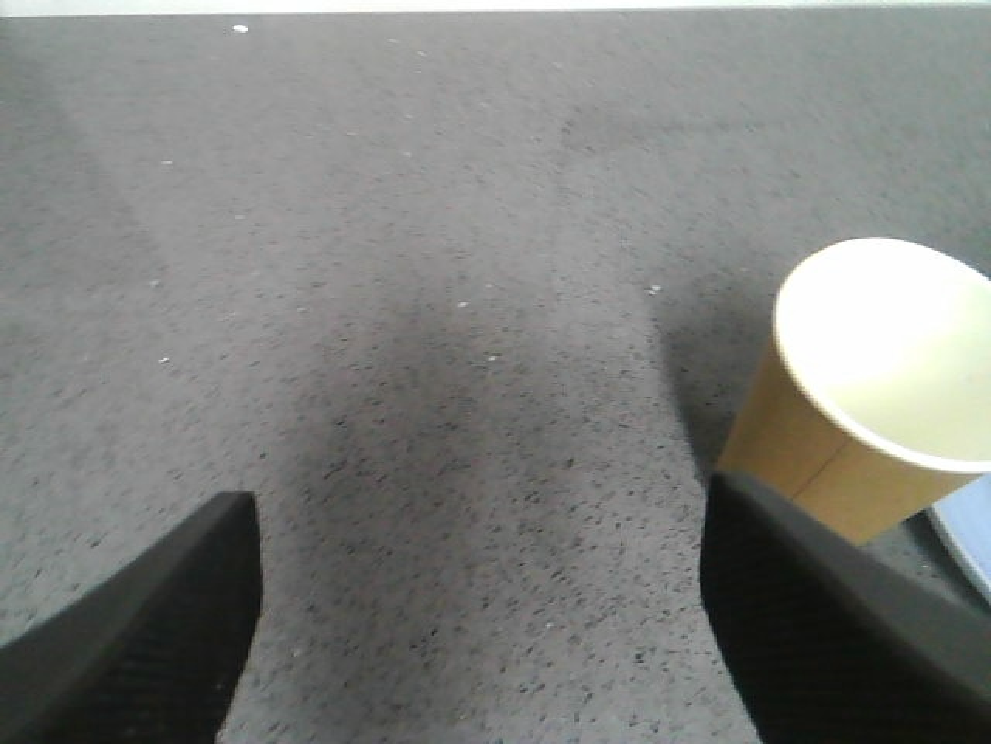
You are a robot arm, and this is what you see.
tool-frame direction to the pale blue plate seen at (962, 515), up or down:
down
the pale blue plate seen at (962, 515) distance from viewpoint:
329 millimeters
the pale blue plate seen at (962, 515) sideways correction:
210 millimeters right
